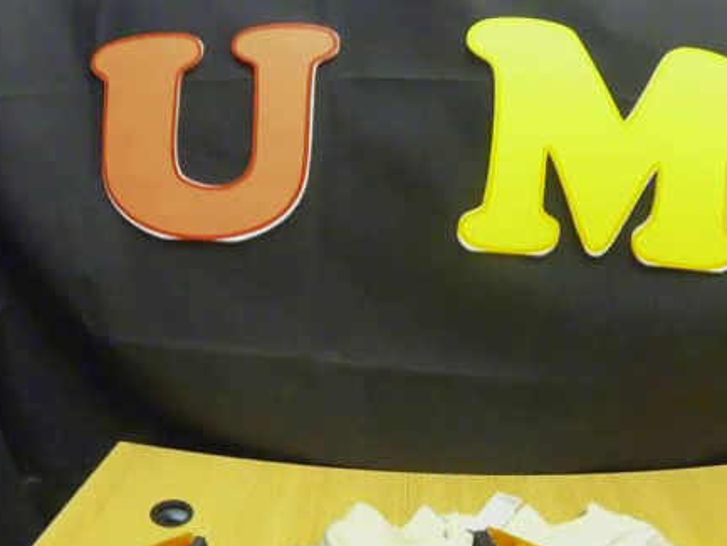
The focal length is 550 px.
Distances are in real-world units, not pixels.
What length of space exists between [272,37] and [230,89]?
5.7 cm

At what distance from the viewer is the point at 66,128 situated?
407 millimetres

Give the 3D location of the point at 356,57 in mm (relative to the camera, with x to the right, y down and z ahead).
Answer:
(-4, -181, 369)

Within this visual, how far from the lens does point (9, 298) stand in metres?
0.43

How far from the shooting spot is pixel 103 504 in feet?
1.15

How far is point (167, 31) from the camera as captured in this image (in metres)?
0.39

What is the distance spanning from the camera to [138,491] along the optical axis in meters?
0.37

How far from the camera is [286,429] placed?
1.377 ft

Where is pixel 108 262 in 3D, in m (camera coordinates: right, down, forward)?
(-0.212, -0.013, 0.412)

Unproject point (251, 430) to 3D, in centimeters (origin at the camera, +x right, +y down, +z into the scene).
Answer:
(-9.4, 14.8, 42.1)

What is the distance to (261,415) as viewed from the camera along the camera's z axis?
0.42m

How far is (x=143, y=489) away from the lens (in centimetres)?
37.6

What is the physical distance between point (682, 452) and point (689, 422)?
0.04 m

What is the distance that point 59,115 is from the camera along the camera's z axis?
0.41 meters
